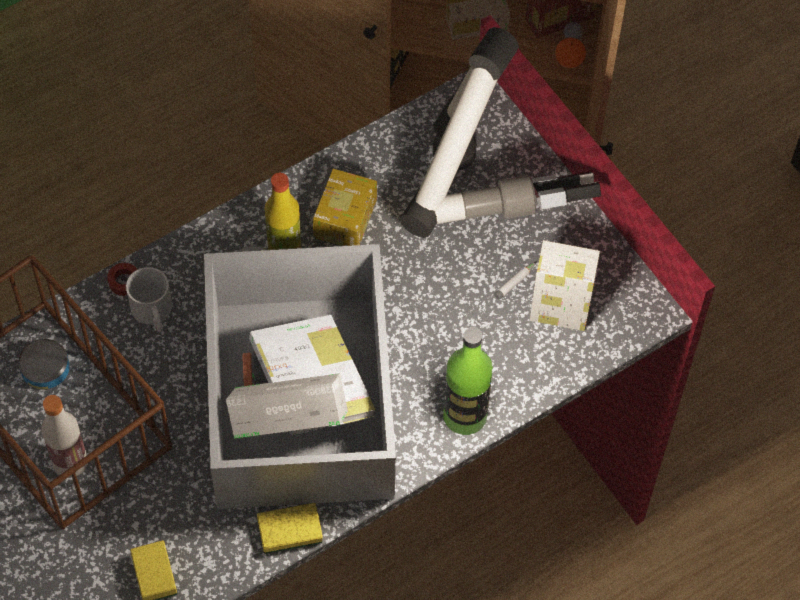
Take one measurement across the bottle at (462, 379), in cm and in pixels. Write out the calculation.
True span ≈ 7.2 cm
Edge pixels: (446, 378), (490, 383)
Apparent span = √((490 - 446)² + (383 - 378)²) = 44 px
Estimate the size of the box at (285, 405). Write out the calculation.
True span ≈ 19.2 cm
Edge pixels: (229, 414), (344, 397)
Apparent span = √((344 - 229)² + (414 - 397)²) = 116 px
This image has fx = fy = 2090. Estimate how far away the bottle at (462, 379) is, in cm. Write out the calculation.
Distance = focal length × true span / apparent span = 2090 × 7.2 / 44 = 342.0 cm
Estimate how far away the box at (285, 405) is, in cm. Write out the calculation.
Distance = focal length × true span / apparent span = 2090 × 19.2 / 116 = 345.9 cm
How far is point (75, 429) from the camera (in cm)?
343.6
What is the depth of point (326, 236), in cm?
376.0
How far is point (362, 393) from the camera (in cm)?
351.0
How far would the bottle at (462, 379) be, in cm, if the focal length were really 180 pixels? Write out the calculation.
Distance = focal length × true span / apparent span = 180 × 7.2 / 44 = 29.5 cm
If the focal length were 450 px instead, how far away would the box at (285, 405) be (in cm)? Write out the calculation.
Distance = focal length × true span / apparent span = 450 × 19.2 / 116 = 74.5 cm
